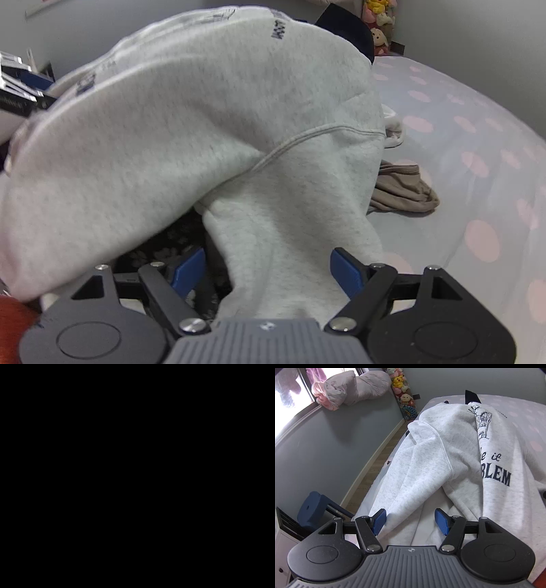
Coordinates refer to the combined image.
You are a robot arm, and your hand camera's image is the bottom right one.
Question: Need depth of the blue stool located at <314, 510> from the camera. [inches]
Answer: 21.5 inches.

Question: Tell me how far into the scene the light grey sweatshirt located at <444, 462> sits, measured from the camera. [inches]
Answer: 6.1 inches.

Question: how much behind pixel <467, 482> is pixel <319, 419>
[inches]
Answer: 23.9 inches.

